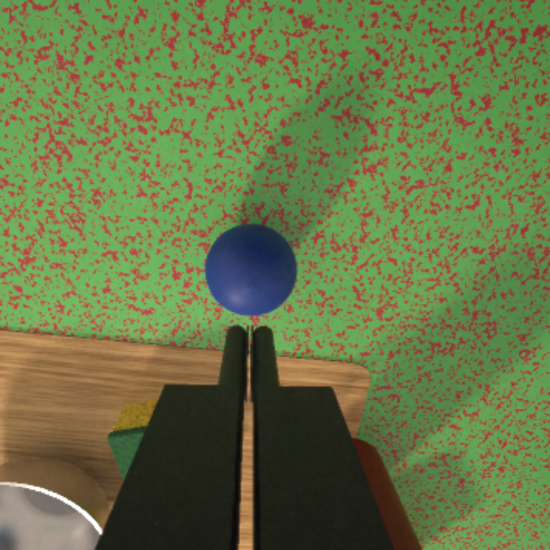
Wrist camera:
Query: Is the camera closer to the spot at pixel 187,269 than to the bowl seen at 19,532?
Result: Yes.
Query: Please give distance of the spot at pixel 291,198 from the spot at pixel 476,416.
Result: 24.1 cm.
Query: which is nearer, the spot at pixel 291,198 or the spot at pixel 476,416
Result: The spot at pixel 291,198.
